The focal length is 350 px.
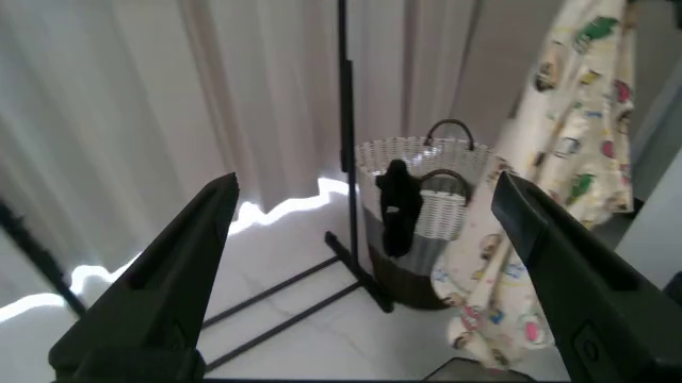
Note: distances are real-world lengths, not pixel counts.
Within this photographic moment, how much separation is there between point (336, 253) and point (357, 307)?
247 mm

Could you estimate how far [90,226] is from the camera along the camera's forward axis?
1037 mm

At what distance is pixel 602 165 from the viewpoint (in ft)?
1.236

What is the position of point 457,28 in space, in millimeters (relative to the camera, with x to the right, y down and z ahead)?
(511, -721, 1498)

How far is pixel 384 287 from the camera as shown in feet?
3.761

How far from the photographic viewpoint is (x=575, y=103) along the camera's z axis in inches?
14.01

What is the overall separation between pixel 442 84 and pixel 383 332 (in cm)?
115.7

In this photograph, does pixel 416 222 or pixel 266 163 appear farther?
pixel 266 163

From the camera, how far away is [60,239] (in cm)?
102.1

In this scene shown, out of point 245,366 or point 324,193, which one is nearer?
point 245,366

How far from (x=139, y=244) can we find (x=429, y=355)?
3.245ft

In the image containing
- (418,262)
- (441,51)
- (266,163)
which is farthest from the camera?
(441,51)

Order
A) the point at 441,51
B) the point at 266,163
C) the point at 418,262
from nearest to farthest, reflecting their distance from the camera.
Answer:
1. the point at 418,262
2. the point at 266,163
3. the point at 441,51

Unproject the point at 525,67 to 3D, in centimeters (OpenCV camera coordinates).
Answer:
(78.3, -53.3, 145.2)

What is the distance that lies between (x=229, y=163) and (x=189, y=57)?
1.173 ft

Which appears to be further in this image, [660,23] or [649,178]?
[649,178]

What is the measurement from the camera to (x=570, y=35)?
1.101 ft

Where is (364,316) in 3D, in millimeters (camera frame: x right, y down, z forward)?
(79, 396, 1108)

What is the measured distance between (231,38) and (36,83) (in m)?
0.485

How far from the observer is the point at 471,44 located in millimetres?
1630

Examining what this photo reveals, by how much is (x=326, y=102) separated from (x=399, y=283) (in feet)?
2.199

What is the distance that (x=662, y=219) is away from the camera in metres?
0.691

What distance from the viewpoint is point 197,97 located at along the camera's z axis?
1014 millimetres
